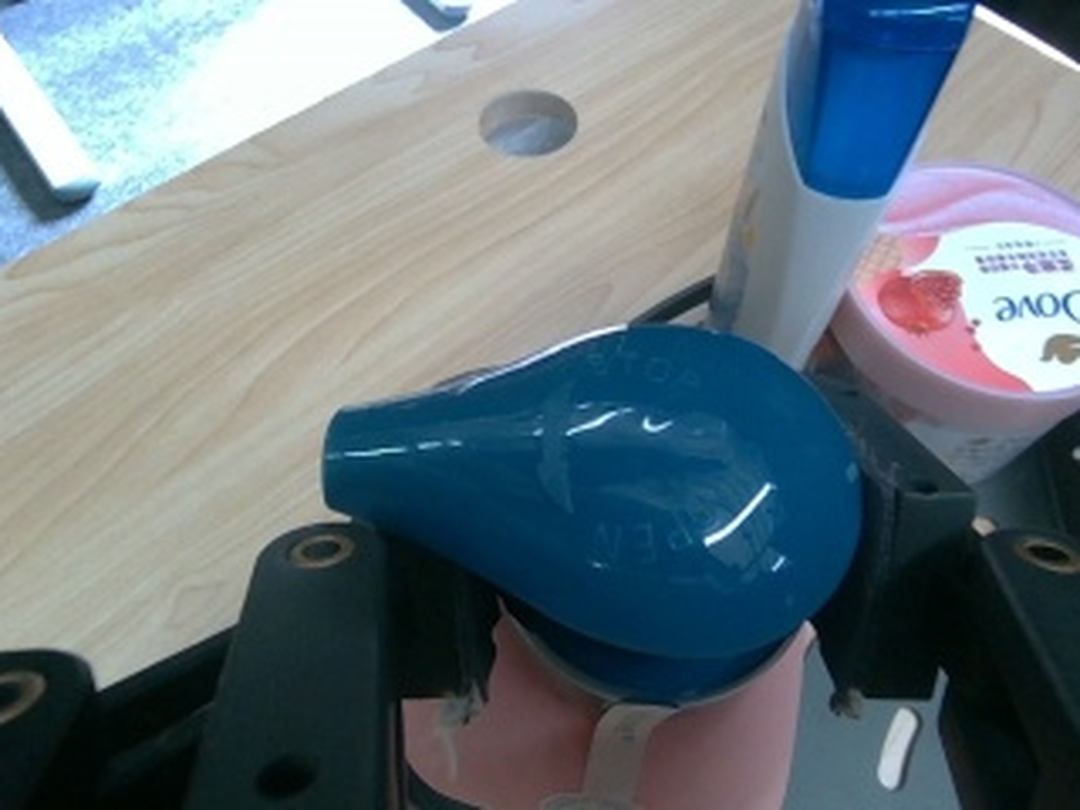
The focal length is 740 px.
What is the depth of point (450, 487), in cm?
7.5
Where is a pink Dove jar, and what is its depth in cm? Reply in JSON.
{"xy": [993, 318], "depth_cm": 22.1}
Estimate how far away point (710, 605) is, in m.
0.07
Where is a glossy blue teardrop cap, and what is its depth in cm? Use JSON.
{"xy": [626, 474], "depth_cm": 7.3}
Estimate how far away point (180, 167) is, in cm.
119.8
